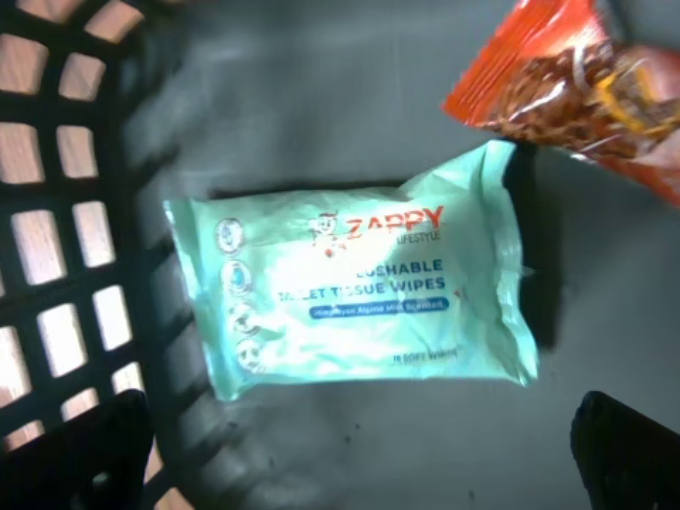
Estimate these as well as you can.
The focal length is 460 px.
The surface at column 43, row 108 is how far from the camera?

Roughly 0.166 metres

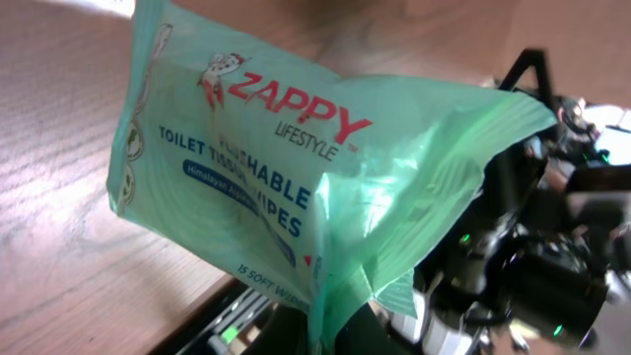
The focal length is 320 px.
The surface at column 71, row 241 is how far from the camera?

Roughly 0.227 metres

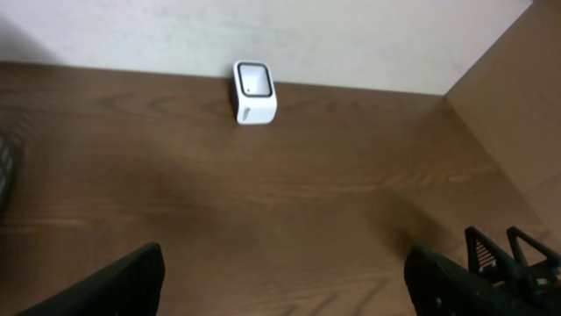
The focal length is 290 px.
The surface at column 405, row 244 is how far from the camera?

Roughly 0.582 metres

